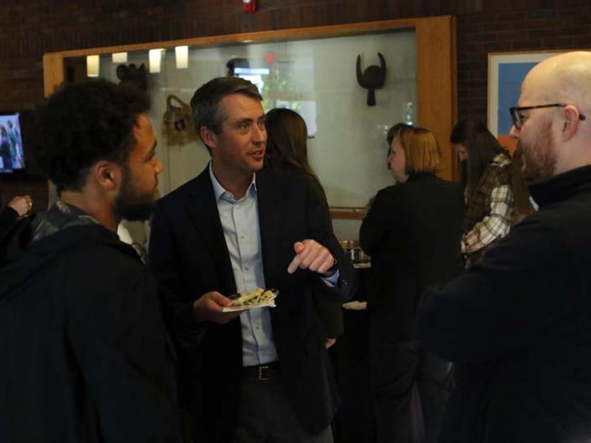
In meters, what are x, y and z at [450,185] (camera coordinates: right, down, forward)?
(0.78, -0.18, 3.80)

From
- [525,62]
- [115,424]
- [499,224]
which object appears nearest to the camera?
[115,424]

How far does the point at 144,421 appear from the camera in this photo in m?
1.48

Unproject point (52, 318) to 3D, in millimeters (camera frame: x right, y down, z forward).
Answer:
(-475, 190, 1479)

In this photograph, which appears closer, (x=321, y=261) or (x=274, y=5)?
(x=321, y=261)

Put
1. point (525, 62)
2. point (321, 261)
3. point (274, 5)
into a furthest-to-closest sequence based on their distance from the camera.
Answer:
point (274, 5)
point (525, 62)
point (321, 261)

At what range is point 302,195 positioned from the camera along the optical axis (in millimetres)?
2547

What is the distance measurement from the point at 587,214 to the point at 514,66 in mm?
4386

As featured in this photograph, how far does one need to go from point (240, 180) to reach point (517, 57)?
374 centimetres

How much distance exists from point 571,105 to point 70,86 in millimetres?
1123

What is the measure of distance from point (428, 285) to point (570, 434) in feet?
7.16

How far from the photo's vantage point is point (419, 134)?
3.83 meters

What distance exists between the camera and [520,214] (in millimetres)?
4411

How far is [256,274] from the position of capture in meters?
2.46

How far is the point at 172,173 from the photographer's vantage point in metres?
7.39

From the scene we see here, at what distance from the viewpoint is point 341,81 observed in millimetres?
6462

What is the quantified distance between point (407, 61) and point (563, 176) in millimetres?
4600

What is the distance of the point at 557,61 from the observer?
173 centimetres

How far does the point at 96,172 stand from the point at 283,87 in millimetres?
5242

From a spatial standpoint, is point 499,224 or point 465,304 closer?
point 465,304

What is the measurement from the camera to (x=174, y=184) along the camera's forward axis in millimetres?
7405

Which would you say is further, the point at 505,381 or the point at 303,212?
the point at 303,212

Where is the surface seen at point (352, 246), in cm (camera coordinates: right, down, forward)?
(40, 17, 524)
